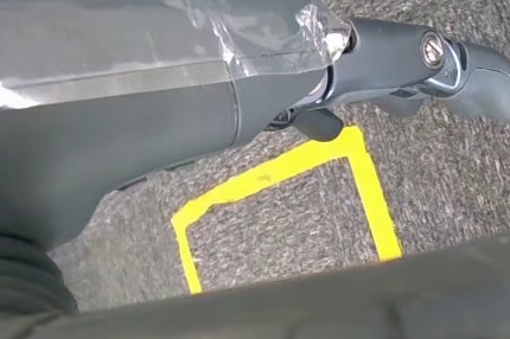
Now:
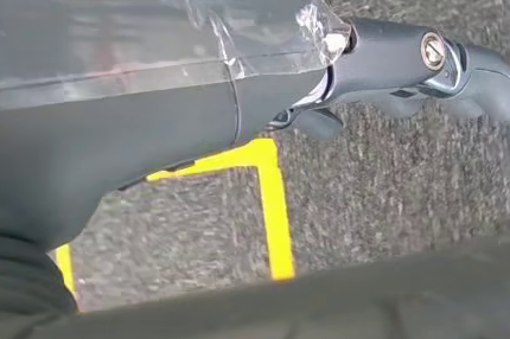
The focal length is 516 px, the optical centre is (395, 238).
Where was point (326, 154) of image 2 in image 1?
[412, 127]
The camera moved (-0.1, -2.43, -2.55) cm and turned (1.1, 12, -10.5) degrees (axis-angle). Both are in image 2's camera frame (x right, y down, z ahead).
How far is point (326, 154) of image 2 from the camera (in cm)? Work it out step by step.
In image 1: (412, 127)
Lens distortion: small
With the camera's turn undone = (412, 127) rotated by (-1.1, -12, 10.5) degrees = (323, 131)
Disparity in y = 131 - 154 = -23 px
Pixels from centre = 131 - 238 = -107 px
Depth = (focal length * move down - pixels from centre * move ahead) / disparity = (516 * (-2.43) - (-107) * (-2.55)) / (-23) = (-1253.88 - 272.85) / (-23) = -1526.73 / (-23) = 66.4 cm
